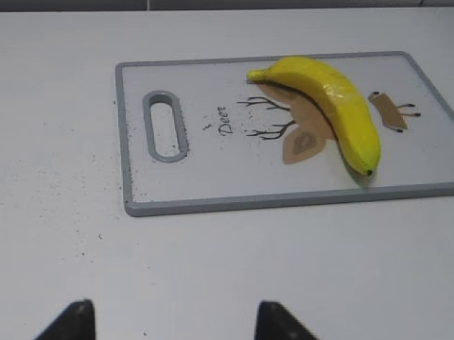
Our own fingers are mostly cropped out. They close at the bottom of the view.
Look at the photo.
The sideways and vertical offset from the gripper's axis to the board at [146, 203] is 0.023m left and 0.067m down.
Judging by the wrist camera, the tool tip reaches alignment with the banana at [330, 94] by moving up.
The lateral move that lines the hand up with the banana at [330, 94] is 0.158m right.
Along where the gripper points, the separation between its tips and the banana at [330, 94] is 0.374m.
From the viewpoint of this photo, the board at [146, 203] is 0.422m away.
